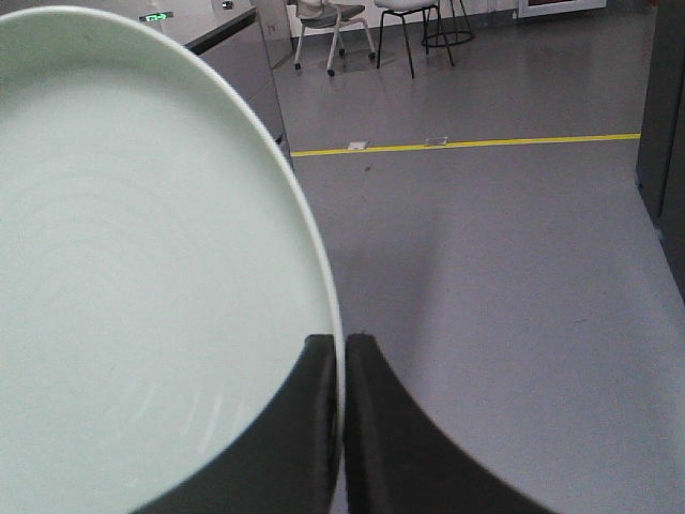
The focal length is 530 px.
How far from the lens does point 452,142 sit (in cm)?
279.4

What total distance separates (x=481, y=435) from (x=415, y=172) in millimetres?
1512

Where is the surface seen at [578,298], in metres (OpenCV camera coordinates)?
(0.730, 0.172, 1.637)

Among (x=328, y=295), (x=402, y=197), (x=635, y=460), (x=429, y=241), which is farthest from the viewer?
(x=402, y=197)

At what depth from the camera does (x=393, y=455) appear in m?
0.071

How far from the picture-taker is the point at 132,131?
15.7 cm

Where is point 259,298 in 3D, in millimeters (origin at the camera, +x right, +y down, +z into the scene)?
(-23, 16, 149)

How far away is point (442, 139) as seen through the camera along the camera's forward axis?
9.305ft

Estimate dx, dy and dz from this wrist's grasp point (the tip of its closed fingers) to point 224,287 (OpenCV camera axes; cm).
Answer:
(-3.4, -1.7, 3.2)

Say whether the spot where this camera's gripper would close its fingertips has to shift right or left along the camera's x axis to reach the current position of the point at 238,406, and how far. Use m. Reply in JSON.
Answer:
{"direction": "left", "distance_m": 0.029}

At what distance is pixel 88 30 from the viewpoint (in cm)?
14.6

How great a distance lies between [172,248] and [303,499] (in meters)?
0.109

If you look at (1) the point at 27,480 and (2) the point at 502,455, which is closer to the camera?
(1) the point at 27,480

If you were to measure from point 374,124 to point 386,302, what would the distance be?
170.6cm

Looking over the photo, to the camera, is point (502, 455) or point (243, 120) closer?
point (243, 120)

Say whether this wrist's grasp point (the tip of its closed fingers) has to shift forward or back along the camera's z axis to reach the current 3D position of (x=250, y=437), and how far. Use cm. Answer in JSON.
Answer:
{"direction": "back", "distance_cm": 4.5}

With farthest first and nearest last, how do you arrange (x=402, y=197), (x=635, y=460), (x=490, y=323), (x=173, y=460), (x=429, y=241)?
(x=402, y=197), (x=429, y=241), (x=490, y=323), (x=635, y=460), (x=173, y=460)

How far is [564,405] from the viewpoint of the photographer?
1.321 metres

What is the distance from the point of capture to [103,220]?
6.30 inches

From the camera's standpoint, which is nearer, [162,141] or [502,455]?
[162,141]

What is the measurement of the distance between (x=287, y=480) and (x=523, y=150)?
105.57 inches

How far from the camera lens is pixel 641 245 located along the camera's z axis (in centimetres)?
179.2

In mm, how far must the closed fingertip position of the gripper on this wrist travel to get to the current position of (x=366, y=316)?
1637

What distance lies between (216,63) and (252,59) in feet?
0.776

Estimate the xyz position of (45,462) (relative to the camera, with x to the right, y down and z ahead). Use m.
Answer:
(-0.089, 0.066, 0.160)

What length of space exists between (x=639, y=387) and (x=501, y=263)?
62.2 cm

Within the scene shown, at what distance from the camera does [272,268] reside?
0.486ft
